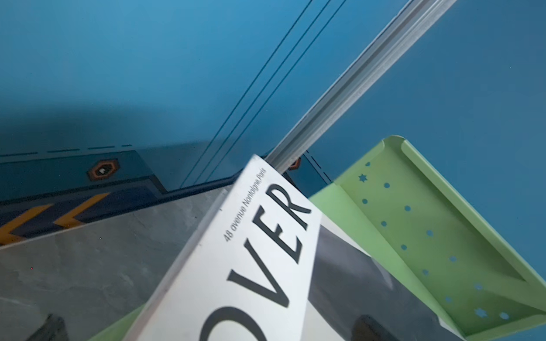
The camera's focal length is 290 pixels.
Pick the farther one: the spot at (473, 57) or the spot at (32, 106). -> spot at (473, 57)
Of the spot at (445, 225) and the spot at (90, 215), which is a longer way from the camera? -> spot at (90, 215)
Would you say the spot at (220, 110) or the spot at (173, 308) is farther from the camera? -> spot at (220, 110)
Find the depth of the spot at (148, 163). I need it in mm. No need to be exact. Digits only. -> 426
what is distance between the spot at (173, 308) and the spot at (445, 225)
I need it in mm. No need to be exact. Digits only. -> 326
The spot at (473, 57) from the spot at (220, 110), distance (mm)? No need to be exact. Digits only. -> 425
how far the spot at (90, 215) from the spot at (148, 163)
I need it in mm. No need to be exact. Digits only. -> 131
